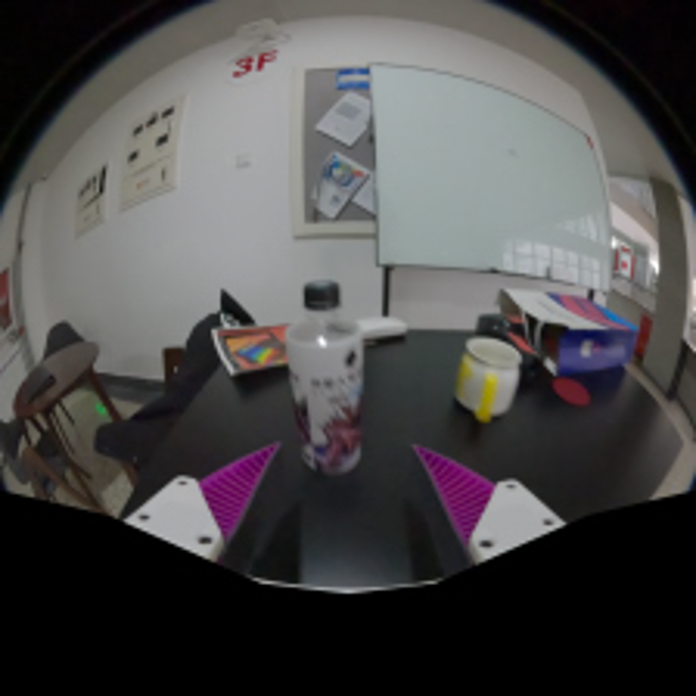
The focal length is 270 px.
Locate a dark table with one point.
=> 374,514
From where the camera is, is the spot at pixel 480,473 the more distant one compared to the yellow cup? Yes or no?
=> no
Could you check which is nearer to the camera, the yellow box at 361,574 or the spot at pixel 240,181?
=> I can't find the yellow box in this picture.
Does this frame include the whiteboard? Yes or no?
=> yes
